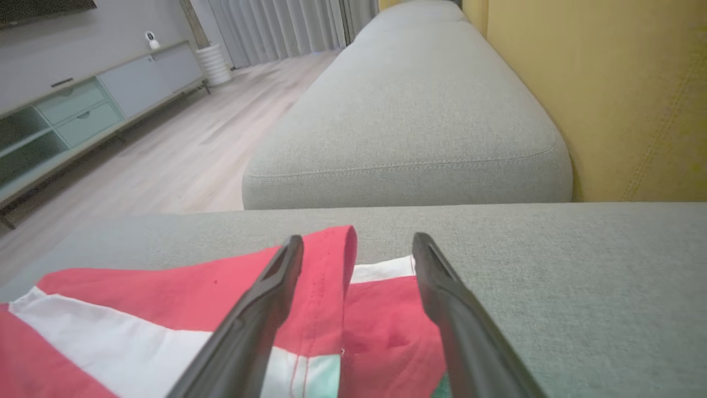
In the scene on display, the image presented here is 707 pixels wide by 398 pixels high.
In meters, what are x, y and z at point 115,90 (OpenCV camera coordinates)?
(-1.690, -0.925, 1.854)

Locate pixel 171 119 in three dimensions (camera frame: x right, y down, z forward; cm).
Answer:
(-155.8, -86.4, 228.1)

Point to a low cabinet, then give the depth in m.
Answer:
(83, 104), 1.673 m

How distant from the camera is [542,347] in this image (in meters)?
0.15

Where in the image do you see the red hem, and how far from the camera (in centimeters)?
(331, 276), 12.8 centimeters

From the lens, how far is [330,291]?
0.407ft

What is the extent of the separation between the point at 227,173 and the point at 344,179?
1.04m

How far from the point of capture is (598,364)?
0.14m

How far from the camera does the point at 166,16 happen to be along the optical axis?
8.375ft

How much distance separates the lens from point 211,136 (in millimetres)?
1730

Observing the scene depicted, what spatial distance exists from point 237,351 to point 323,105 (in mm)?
594

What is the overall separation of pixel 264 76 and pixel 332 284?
3230 mm

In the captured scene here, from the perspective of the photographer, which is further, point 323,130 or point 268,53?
point 268,53

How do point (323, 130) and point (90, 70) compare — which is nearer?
point (323, 130)

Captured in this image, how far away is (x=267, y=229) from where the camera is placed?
0.30m

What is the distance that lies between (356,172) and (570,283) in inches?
12.24

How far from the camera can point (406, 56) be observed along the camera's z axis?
74.5 cm

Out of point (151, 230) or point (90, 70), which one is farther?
point (90, 70)

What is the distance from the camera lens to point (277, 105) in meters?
1.95
